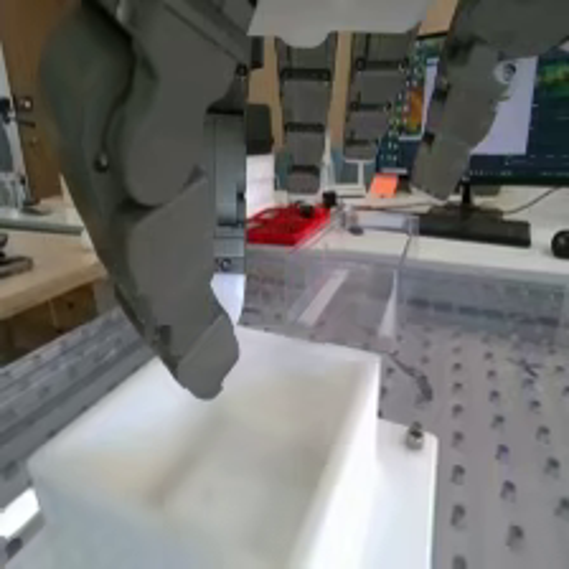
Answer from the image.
> Estimate the camera's range to the small bolt at (x=415, y=435). (in millimeters)
It's about 204 mm away.
> what is distance of the point at (x=468, y=209) to the camera
(in millimeters)
Close to 1027 mm.
> The point at (x=481, y=255) or the point at (x=506, y=179), farther from camera?
The point at (x=506, y=179) is further.
> What's the depth of the point at (x=422, y=486) in this frame in millimeters?
182 mm, roughly.
